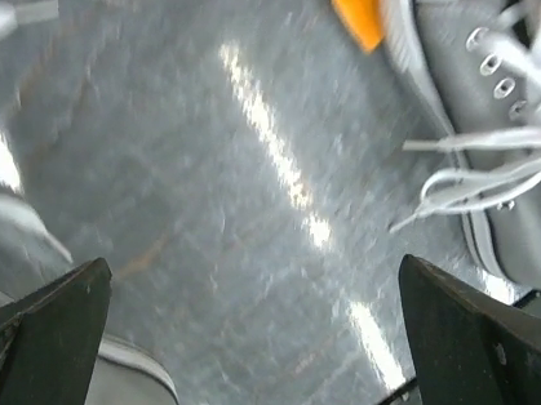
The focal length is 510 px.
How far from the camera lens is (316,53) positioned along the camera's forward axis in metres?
0.270

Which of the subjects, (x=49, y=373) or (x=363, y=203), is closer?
(x=49, y=373)

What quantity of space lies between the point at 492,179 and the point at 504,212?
0.082 feet

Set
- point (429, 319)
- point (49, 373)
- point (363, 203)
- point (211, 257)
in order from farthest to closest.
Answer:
point (363, 203) > point (211, 257) > point (429, 319) > point (49, 373)

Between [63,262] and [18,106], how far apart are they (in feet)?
0.254

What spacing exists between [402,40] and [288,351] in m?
0.190

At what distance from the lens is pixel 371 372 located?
33.8 cm

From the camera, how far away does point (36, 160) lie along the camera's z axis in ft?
0.762

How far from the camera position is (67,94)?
0.230 meters

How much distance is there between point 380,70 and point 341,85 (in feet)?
0.084

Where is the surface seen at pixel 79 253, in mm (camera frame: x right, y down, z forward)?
(-95, 25, 250)

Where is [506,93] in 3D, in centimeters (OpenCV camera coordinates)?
(12.3, -5.7, 26.5)

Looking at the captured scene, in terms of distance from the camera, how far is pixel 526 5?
25.4 cm

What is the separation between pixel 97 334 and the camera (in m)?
0.136

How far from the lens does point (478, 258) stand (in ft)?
1.086

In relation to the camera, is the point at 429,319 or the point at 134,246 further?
the point at 134,246

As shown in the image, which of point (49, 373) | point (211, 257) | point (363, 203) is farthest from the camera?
point (363, 203)

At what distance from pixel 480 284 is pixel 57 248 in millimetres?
277

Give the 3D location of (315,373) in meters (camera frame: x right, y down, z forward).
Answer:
(0.029, 0.109, 0.321)

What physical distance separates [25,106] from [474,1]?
0.216 meters

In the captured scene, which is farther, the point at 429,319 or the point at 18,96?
the point at 18,96

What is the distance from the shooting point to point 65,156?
23.6cm

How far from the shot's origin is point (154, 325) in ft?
0.897
